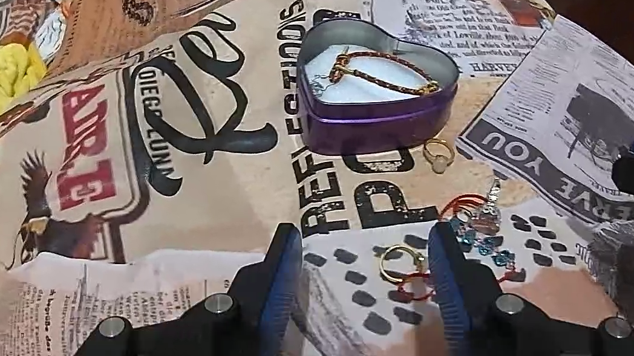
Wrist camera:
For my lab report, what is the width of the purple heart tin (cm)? 9.0 centimetres
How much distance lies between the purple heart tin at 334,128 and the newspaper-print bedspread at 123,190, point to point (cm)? 13.0 centimetres
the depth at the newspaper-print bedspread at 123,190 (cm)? 18.1 centimetres
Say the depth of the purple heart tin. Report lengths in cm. 18.8 centimetres
